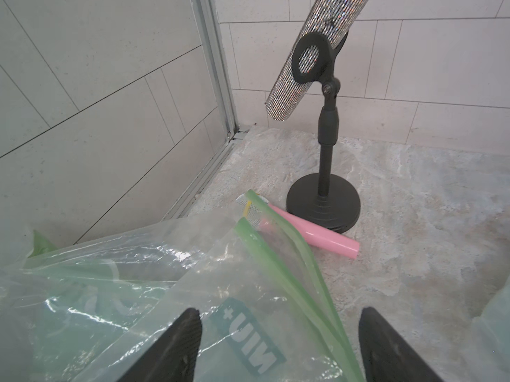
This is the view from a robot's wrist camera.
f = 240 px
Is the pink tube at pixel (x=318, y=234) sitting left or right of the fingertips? right
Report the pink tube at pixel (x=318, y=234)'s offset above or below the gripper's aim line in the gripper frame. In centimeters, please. down: 10.6 cm
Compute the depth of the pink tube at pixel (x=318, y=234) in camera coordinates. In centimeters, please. 30.4 cm
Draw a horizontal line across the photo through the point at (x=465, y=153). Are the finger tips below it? yes
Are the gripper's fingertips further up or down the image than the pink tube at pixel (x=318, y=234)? down
